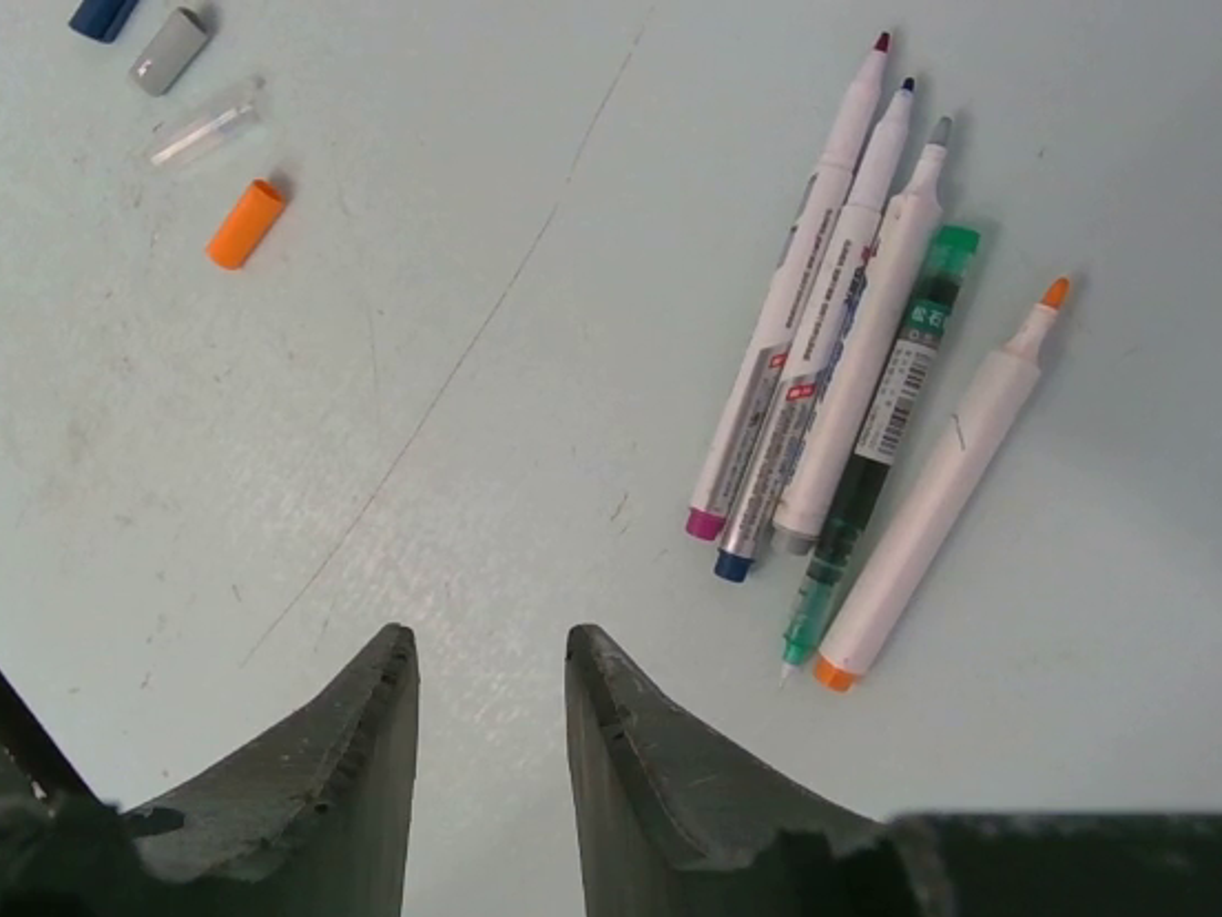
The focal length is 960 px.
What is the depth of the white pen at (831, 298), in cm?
23.7
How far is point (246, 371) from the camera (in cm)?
33.0
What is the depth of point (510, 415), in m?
0.289
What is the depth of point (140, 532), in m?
0.357
